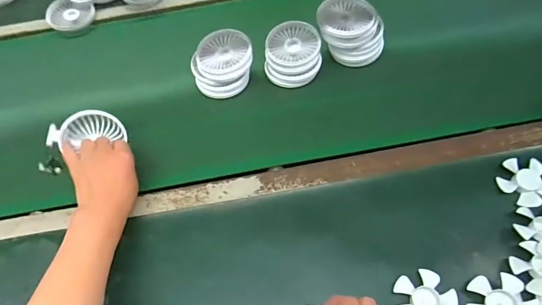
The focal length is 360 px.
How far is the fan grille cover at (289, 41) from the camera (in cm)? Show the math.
Edge pixels: (265, 44), (321, 44)
Actual size ≈ 9.3 cm
Size in the image = 321 - 265 = 56 px
Distance from the camera = focal length × actual size / size in the image = 360 × 9.3 / 56 = 59.8 cm
